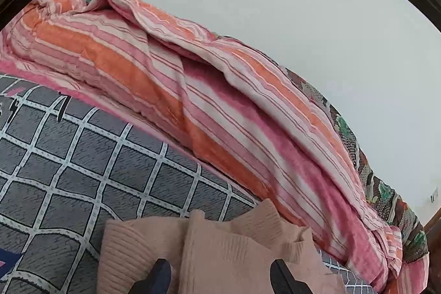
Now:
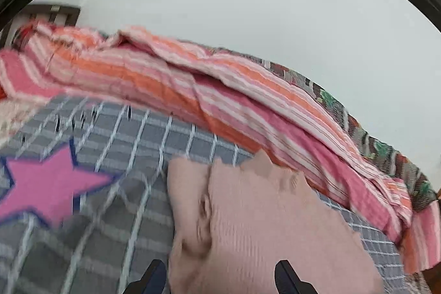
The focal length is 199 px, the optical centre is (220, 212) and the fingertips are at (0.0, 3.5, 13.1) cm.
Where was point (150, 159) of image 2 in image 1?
[77, 205]
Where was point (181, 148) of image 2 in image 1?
[137, 186]
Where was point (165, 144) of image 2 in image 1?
[109, 175]
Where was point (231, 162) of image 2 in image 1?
[218, 214]
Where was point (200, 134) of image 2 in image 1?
[174, 158]
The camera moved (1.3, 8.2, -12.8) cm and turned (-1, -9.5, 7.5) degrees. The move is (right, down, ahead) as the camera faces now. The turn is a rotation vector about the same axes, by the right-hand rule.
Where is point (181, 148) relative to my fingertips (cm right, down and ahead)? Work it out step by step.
In image 1: (137, 186)
Lens distortion: small
Without the rotation = (137, 186) rotated by (1, 9.5, -7.5) degrees = (171, 192)
Disparity in y = 192 - 148 = 44 px
Pixels from centre = 192 - 212 = -20 px
Depth = (focal length * move down - pixels from centre * move ahead) / disparity = (199 * 8.2 - (-20) * (-12.8)) / 44 = (1631.8 - 256) / 44 = 1375.8 / 44 = 31.3 cm
Right of the camera ~ -6.5 cm
Down from the camera ~ -10.6 cm
From the fingertips = (right, down, depth) - fingertips = (-6.5, -10.6, 31.3) - (0.0, 3.5, 13.1) = (-6.5, -14.1, 18.2) cm
Between the fingers? no
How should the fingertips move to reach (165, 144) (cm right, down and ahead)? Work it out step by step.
In image 1: (109, 175)
Lens distortion: too large to triangulate
Depth by eye ~ 29.9 cm
Right of the camera ~ -9.0 cm
Down from the camera ~ -10.9 cm
From the fingertips = (right, down, depth) - fingertips = (-9.0, -10.9, 29.9) - (0.0, 3.5, 13.1) = (-9.0, -14.4, 16.8) cm
Between the fingers? no
